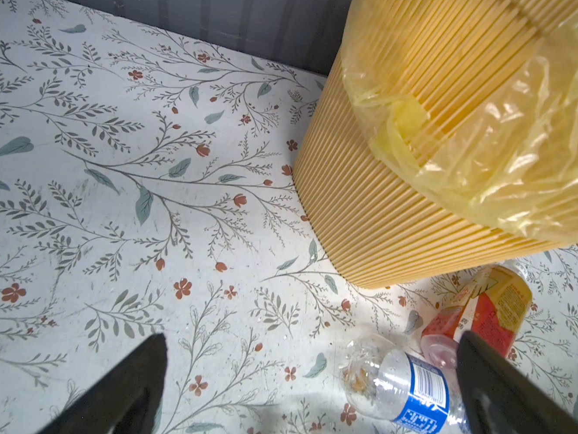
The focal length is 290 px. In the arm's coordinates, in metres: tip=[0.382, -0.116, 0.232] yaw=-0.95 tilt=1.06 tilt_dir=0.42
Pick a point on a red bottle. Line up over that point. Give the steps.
Red bottle: at (498, 305)
Spot straight below the gripper: (229, 371)
Offset right in the image: about 0.278 m
Offset up in the image: about 0.055 m
Image right, in the arm's axes = (cos(yaw), sin(yaw)) = (cos(-0.95), sin(-0.95)) = (0.582, -0.813)
Image up, in the arm's axes = (-sin(yaw), cos(yaw)) = (0.813, 0.582)
Move = offset right * image right + offset up * image up = 0.278 * (0.582, -0.813) + 0.055 * (0.813, 0.582) = (0.207, -0.194) m
Goal = tip + move = (0.382, -0.116) + (0.207, -0.194) = (0.589, -0.310) m
Distance to move = sqrt(0.207^2 + (-0.194)^2) = 0.284 m
Lined up before the move (within 0.02 m)? 0.284 >= 0.02, so no
